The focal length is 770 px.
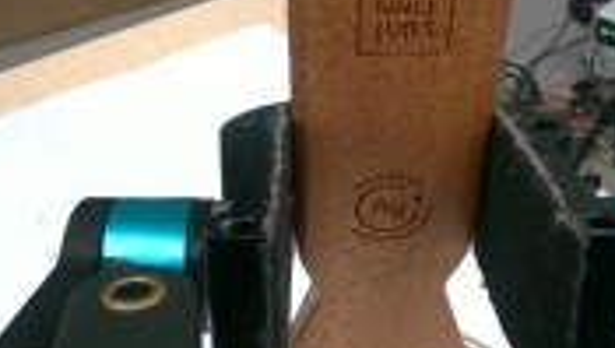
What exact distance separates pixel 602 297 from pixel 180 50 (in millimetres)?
631

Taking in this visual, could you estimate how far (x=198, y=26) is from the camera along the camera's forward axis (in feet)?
2.40

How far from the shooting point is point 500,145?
3.68 inches

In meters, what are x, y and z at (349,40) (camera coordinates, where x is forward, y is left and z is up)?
(0.086, -0.005, 0.015)

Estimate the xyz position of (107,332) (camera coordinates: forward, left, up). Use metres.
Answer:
(0.063, 0.016, -0.013)

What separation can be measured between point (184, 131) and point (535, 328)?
1.695 feet

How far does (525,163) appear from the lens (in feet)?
0.28

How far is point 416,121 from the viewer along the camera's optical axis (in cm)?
9.2

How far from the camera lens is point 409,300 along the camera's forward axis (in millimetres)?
104

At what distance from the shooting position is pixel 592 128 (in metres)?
1.57

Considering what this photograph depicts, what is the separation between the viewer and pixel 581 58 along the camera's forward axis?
1.79 metres

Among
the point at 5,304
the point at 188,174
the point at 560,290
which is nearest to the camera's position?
the point at 560,290

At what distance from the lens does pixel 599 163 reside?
59.45 inches

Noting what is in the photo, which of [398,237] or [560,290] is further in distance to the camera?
[398,237]

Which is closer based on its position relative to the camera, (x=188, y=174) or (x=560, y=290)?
(x=560, y=290)

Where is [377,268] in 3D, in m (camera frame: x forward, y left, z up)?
(0.102, -0.009, -0.012)

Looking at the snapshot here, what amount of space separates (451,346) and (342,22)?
0.05 m

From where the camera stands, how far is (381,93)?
0.09 metres

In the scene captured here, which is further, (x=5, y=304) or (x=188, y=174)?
(x=188, y=174)

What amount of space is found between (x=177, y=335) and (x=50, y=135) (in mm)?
563

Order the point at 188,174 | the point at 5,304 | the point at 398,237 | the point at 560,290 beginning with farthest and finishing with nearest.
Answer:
1. the point at 188,174
2. the point at 5,304
3. the point at 398,237
4. the point at 560,290

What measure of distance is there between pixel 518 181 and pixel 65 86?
62.5 centimetres

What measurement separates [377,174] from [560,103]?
165.7 centimetres
